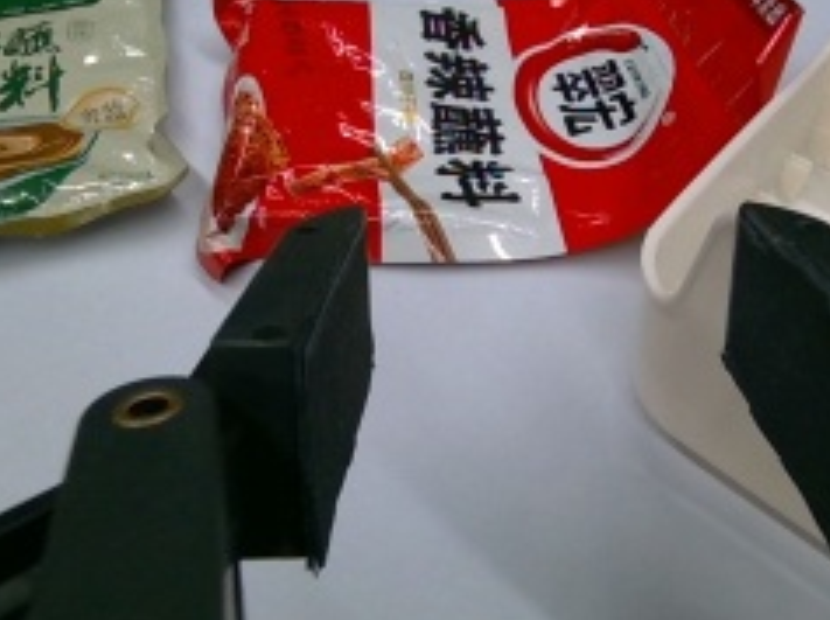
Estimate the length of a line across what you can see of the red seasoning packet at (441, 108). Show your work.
Real span ≈ 17.5 cm
Edges: (225, 143), (785, 55)
Apparent span = √((785 − 225)² + (143 − 55)²) = 567 px
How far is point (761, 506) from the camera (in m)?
0.191
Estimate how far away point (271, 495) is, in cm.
7.2
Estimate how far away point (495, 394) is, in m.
0.211
